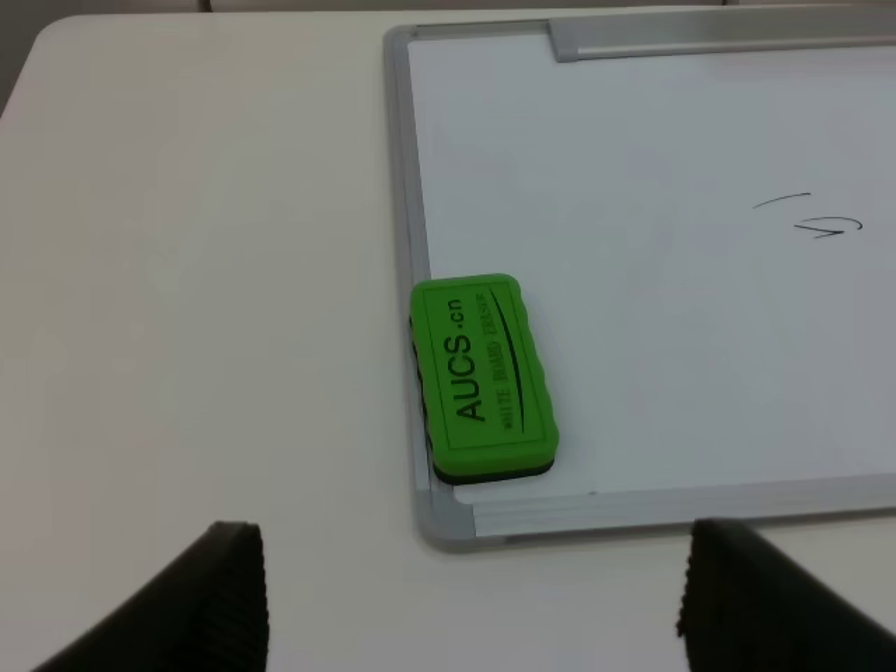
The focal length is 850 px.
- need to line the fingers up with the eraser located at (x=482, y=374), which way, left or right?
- Right.
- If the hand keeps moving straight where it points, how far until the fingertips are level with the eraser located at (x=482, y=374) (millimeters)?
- 256mm.
